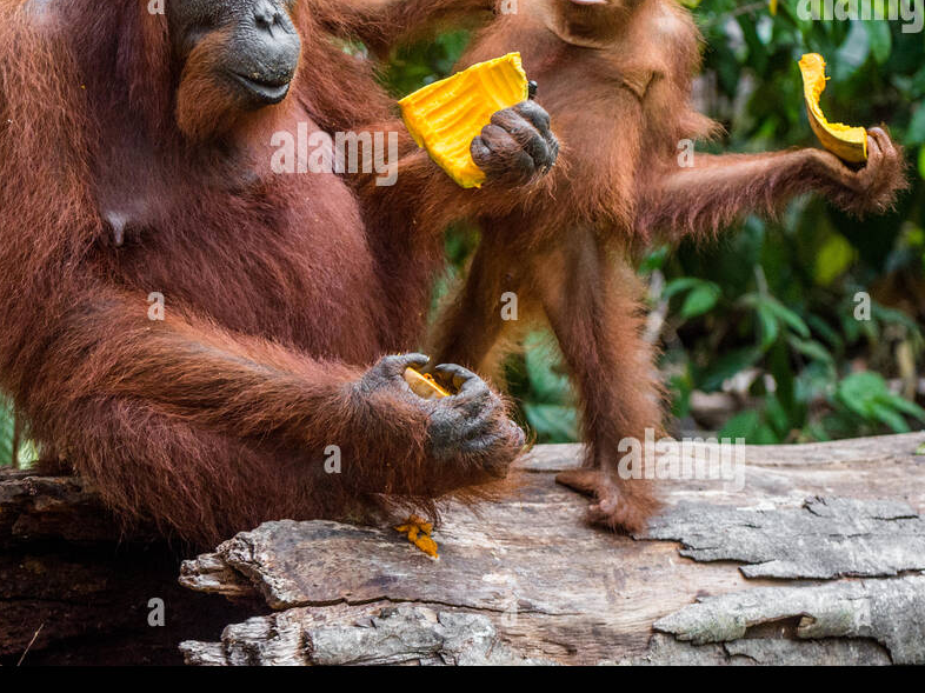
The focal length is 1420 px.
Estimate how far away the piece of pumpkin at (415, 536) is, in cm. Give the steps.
Edges: (396, 525), (437, 558)
Actual span ≈ 13.0 cm
Span in the image = sqrt((437 - 396)^2 + (558 - 525)^2) = 53 px
Distance from the camera = focal length * actual span / span in the image = 1420 * 13.0 / 53 = 348.3 cm
